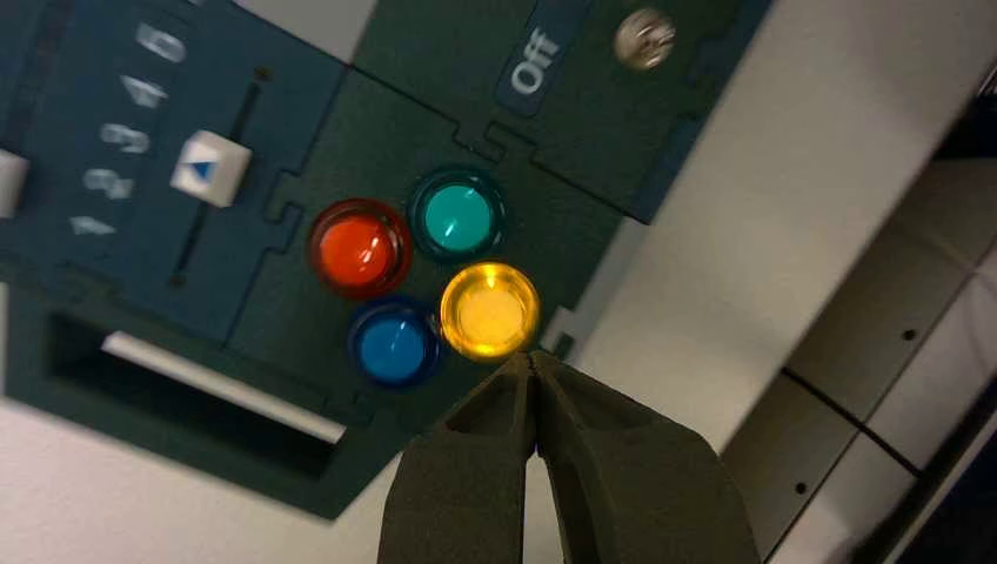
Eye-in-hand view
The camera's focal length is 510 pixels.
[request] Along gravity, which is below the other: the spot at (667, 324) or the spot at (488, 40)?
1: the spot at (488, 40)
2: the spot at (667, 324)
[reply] 2: the spot at (667, 324)
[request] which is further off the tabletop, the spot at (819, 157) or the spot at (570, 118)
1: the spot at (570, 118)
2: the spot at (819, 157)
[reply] 1: the spot at (570, 118)
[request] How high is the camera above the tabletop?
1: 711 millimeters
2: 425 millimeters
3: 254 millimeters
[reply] 3: 254 millimeters
